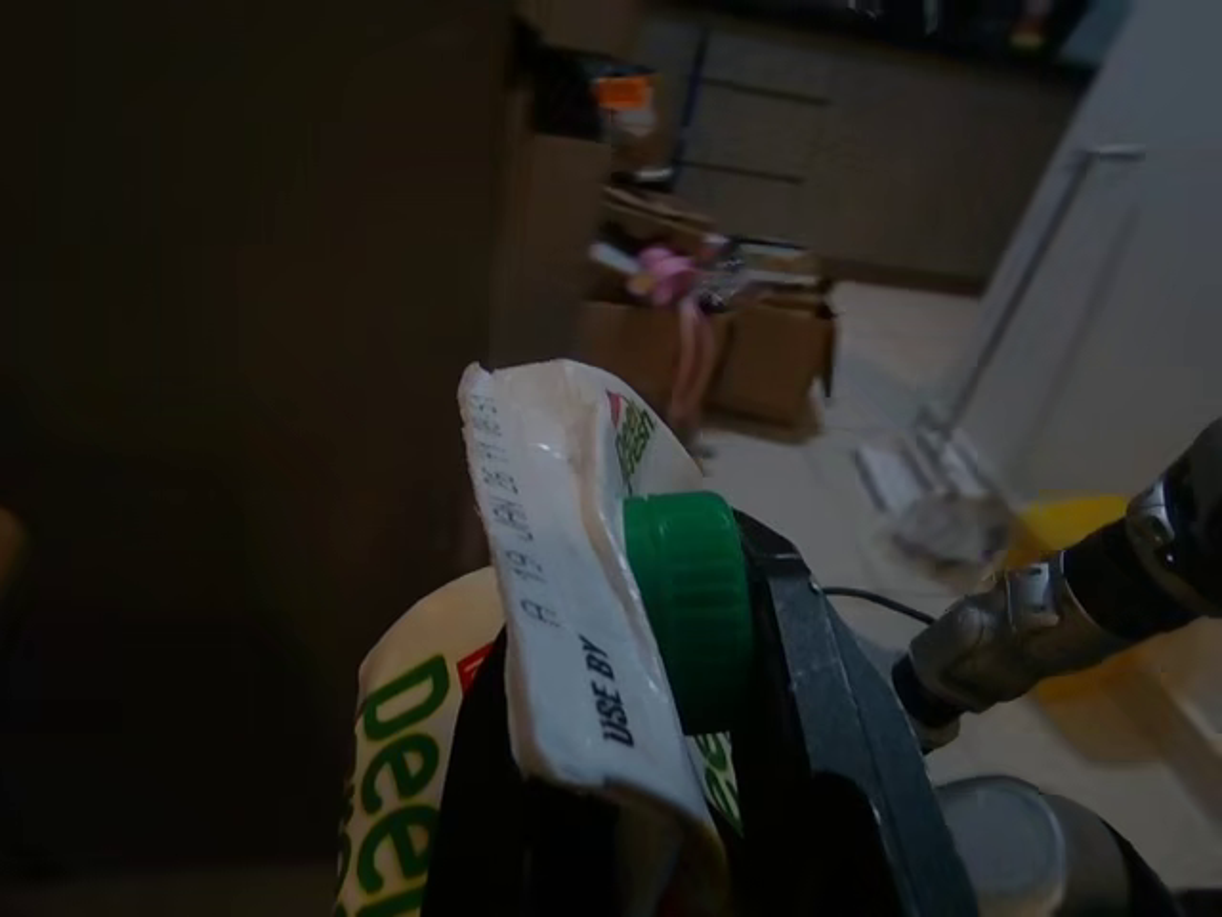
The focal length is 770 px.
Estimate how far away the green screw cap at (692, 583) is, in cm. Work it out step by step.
Physical size ≈ 2.5 cm
Edge pixels: (672, 494), (726, 728)
Size in the image = √((726 - 672)² + (728 - 494)²) = 240 px
Depth = focal length × physical size / size in the image = 770 × 2.5 / 240 = 8.0 cm
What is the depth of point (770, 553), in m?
0.085
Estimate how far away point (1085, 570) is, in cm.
36.9
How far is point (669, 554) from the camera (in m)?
0.078
